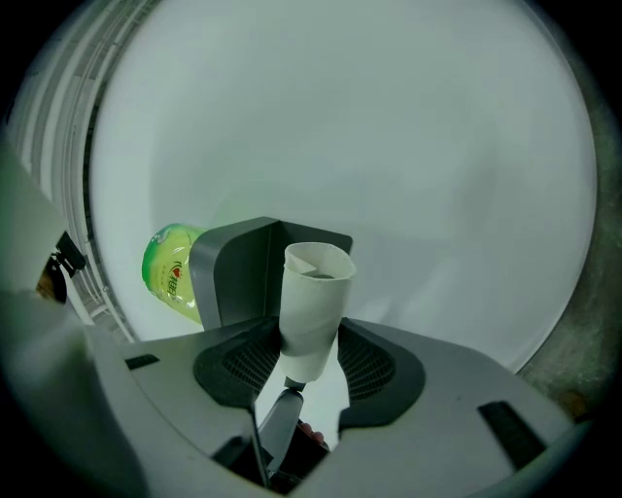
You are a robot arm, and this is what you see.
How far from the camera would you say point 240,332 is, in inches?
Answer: ~2.5 inches
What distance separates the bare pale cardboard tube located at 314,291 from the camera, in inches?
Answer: ~2.7 inches
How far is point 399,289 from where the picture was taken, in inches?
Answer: ~5.6 inches
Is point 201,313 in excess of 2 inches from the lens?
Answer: Yes
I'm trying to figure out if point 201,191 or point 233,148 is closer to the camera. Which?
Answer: Point 233,148
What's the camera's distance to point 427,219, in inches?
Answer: ~4.6 inches
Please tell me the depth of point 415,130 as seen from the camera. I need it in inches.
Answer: ~3.7 inches
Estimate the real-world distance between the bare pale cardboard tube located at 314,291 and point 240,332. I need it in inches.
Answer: ~1.7 inches
